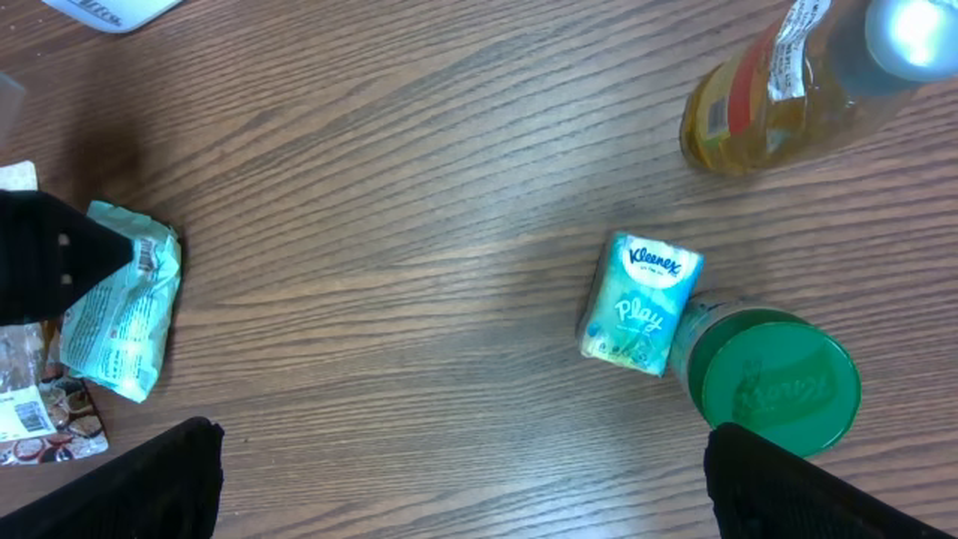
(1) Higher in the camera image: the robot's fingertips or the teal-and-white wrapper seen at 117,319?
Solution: the teal-and-white wrapper seen at 117,319
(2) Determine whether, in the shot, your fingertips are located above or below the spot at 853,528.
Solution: above
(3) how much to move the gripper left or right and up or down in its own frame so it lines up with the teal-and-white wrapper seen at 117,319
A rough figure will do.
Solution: 25 centimetres left, 10 centimetres down
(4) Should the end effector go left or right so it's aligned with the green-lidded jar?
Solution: right
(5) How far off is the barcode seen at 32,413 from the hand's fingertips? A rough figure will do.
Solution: approximately 42 centimetres
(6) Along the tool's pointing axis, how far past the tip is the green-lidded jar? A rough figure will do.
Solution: approximately 10 centimetres
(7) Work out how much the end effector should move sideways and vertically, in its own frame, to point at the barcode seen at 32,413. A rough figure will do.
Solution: 33 centimetres left, 17 centimetres down
